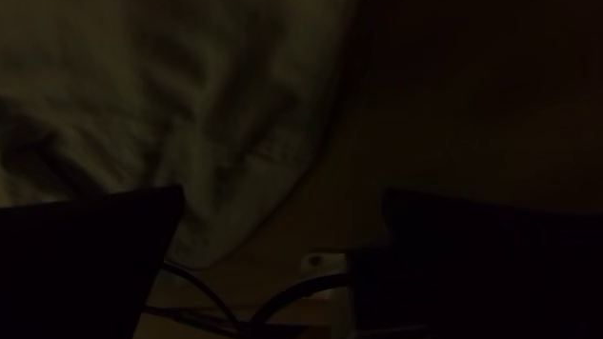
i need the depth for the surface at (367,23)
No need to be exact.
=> 115 mm
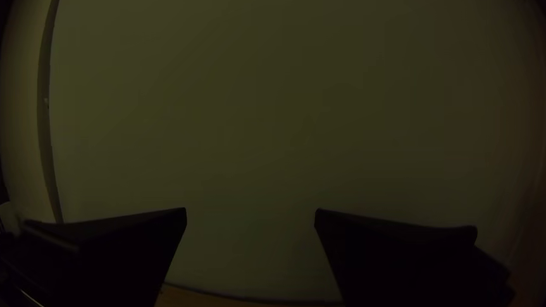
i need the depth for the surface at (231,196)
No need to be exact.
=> 364 mm
